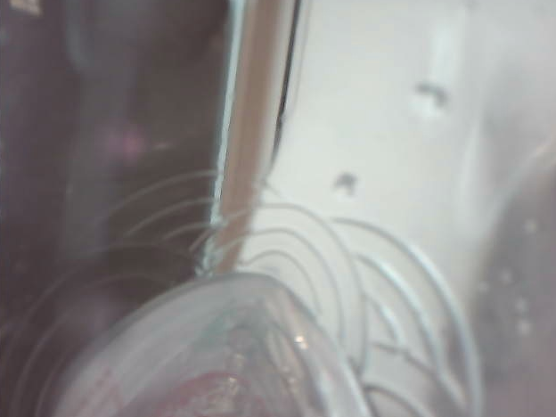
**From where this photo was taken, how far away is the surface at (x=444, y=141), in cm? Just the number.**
19.6

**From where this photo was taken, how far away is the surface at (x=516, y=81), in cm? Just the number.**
16.5

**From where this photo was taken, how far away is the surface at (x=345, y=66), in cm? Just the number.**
27.4

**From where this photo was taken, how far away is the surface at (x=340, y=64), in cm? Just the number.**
27.8

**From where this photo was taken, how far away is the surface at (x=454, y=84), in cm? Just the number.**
19.2

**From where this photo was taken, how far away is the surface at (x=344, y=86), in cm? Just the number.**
27.4

